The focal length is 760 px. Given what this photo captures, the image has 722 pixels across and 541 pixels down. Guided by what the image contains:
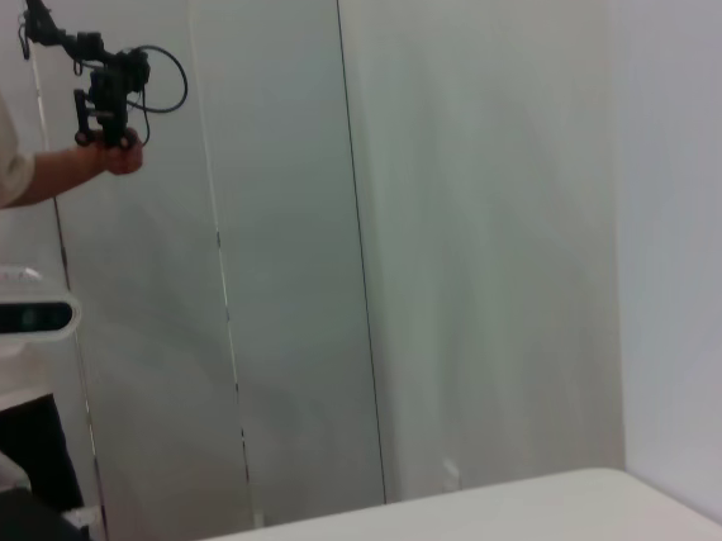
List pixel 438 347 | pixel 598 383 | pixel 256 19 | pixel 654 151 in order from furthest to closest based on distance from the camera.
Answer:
pixel 256 19
pixel 438 347
pixel 598 383
pixel 654 151

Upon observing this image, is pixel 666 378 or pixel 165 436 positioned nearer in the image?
pixel 666 378

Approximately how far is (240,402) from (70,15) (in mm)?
1003

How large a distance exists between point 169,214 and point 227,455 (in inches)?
24.59

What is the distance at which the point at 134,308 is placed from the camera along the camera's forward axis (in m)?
1.884

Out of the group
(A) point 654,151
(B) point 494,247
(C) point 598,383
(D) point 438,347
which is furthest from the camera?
(D) point 438,347

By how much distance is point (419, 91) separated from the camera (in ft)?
4.910

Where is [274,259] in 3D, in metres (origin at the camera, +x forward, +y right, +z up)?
(1.940, -0.219, 0.029)

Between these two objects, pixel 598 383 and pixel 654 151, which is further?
pixel 598 383

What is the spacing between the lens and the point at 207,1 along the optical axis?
188.6 cm

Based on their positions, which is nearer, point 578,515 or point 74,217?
point 578,515

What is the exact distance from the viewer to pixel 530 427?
1.265m

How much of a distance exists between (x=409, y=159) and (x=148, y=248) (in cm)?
70.8

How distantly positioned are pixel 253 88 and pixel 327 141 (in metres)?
0.220

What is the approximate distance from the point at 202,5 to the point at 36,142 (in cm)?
51.0

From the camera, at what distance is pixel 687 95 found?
2.032ft

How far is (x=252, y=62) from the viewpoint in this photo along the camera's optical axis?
6.265ft

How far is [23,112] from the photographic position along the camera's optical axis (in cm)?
175.4

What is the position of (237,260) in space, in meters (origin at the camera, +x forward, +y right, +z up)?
(1.926, -0.309, 0.025)

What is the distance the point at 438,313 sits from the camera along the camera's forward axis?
5.092 ft

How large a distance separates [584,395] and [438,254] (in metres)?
0.492

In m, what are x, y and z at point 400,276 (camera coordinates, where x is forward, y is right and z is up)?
(1.722, 0.090, -0.014)

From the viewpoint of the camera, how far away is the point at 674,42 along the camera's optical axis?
62.7cm
